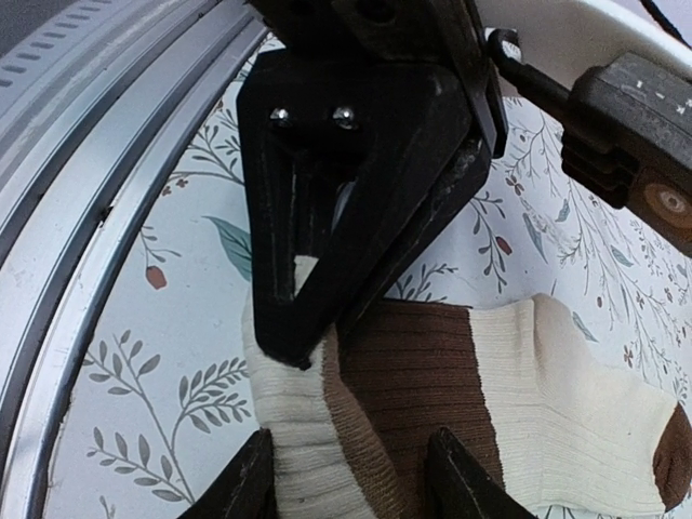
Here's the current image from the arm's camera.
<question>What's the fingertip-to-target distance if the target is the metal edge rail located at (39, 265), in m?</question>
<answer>0.114 m</answer>
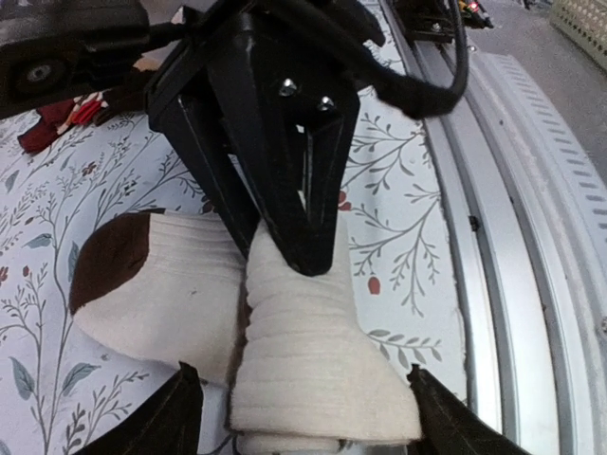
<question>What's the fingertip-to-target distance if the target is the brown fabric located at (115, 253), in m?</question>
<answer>0.106 m</answer>
